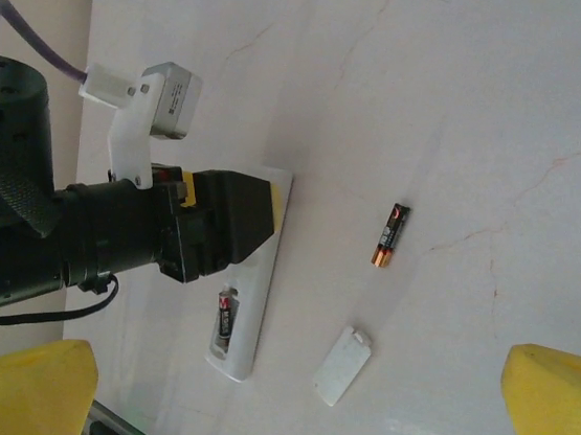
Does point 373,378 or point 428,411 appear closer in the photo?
point 428,411

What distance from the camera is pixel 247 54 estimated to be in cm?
39.4

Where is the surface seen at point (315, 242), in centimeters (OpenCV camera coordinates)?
(1.9, 1.9, 31.5)

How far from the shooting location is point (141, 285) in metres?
0.497

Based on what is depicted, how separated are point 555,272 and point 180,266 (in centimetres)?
20.2

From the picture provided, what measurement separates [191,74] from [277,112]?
108mm

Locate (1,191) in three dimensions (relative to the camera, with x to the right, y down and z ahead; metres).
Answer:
(-0.123, -0.011, 0.174)

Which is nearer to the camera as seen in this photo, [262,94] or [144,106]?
[144,106]

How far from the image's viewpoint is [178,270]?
246 mm

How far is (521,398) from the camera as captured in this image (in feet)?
0.284

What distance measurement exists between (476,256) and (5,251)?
246 mm

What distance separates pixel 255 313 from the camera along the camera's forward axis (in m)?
0.340

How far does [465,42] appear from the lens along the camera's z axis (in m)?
0.247

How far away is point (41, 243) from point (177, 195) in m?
0.074

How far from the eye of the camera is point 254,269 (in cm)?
33.4

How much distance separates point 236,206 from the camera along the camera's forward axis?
25.9 centimetres

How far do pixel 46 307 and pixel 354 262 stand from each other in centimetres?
62.7

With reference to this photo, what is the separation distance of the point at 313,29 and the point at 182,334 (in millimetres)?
319

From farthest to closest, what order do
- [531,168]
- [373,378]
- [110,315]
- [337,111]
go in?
[110,315] → [337,111] → [373,378] → [531,168]

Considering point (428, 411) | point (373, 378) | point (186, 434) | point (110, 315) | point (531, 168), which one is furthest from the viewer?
point (110, 315)

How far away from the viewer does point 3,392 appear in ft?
0.222

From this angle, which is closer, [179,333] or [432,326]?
[432,326]

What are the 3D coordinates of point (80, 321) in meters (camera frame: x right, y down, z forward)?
(-0.319, 0.158, 0.622)
